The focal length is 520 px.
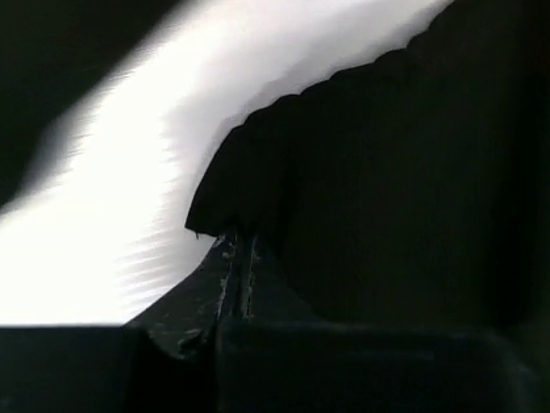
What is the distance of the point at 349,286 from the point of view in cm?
16.6

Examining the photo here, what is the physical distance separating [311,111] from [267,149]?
1.6 cm

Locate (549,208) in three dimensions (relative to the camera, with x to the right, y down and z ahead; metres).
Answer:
(0.087, 0.001, 0.164)

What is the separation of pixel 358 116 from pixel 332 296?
0.06 meters

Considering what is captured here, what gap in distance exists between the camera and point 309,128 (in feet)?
0.48

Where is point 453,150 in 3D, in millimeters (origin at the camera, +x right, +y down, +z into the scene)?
(54, -17, 157)

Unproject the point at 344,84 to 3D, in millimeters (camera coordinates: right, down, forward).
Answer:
(19, -34, 144)

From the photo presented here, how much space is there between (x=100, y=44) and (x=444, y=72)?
0.10 meters

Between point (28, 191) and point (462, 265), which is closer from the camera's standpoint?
point (28, 191)

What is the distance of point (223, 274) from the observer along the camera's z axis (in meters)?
0.11

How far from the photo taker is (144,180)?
0.472 feet

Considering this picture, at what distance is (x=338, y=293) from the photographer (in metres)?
0.17

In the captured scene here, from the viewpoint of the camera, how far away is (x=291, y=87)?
14.0cm

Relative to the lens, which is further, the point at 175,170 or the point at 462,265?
the point at 462,265

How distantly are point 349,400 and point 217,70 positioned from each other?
117 mm

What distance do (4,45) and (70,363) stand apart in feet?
0.41

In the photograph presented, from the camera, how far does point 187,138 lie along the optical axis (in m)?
0.14

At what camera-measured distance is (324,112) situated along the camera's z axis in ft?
0.48

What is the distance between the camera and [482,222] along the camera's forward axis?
0.17 m
